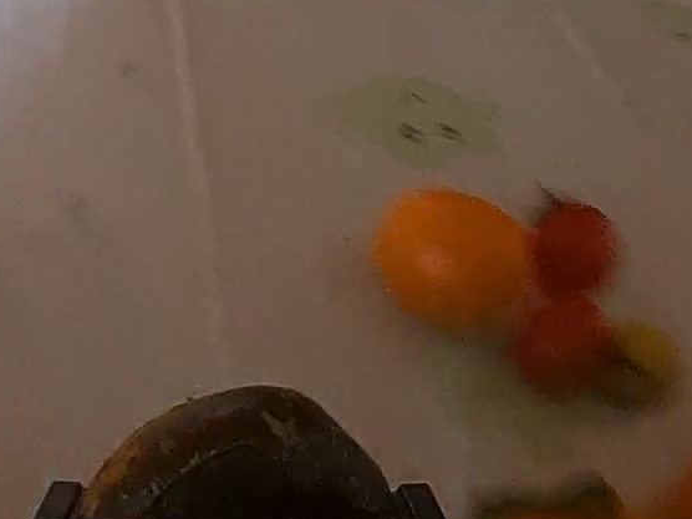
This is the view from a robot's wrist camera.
From the camera's view, a person staring at the orange fruit @ (x=453, y=259) hears 'look at the red tomato @ (x=564, y=337)'. Which way do they turn, right or left?
=> right
If someone behind the camera can't find the red tomato @ (x=564, y=337), should I say check to the left or right of the orange fruit @ (x=453, y=259)?
=> right
If you slide a card upward over the picture from the bottom, which of the red tomato @ (x=564, y=337) or the orange fruit @ (x=453, y=259) disappears later?
=> the orange fruit
